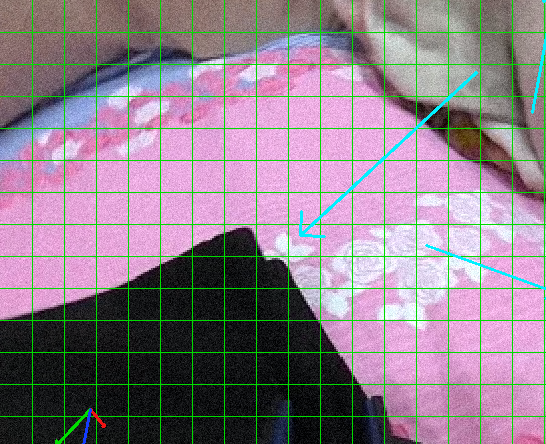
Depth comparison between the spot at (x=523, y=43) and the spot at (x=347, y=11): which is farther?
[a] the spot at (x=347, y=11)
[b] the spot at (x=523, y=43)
a
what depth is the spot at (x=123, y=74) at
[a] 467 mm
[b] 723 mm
a
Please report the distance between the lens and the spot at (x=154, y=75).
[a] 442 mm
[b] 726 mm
a
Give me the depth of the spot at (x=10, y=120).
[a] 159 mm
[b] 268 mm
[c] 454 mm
c
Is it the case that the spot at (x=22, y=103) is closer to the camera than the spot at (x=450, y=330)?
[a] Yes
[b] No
b
